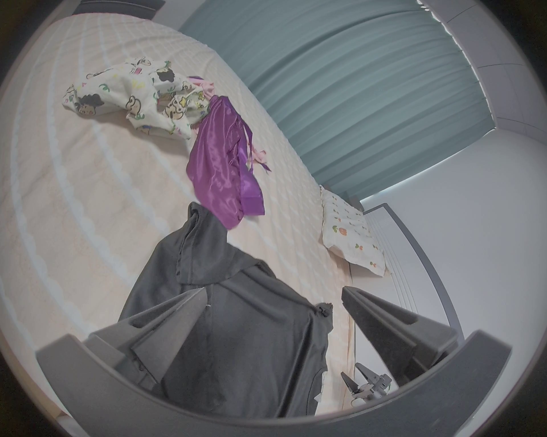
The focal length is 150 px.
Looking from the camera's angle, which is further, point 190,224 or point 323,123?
point 323,123

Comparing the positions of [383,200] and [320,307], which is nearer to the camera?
[320,307]

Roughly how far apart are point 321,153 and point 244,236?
1.375m

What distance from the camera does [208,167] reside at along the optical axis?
24.7 centimetres

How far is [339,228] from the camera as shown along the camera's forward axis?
2.266 feet

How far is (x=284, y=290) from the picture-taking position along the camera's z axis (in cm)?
29.1

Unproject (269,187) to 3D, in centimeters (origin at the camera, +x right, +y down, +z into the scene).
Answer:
(-1.0, -9.9, 46.4)

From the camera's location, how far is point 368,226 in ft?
3.271

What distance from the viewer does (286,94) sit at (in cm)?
114.0

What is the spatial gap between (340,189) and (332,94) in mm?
956

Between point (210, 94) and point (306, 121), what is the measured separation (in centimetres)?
120.3

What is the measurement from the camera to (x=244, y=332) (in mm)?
192

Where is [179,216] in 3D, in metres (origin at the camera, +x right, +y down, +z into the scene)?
(-0.141, -0.003, 0.200)

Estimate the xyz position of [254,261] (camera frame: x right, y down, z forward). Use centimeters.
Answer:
(-3.3, 7.8, 25.8)

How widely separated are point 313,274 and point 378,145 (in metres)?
1.426

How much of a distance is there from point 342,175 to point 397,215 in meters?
0.700

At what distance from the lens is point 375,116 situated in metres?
1.010

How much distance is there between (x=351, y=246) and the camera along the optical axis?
64.7cm

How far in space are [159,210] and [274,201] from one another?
319mm

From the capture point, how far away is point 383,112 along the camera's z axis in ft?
3.163

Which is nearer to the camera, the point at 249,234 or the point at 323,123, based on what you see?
the point at 249,234

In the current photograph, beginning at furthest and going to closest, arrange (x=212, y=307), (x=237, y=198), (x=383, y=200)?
(x=383, y=200) → (x=237, y=198) → (x=212, y=307)

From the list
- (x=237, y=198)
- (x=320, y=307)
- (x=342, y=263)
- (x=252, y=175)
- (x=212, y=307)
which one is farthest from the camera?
(x=342, y=263)
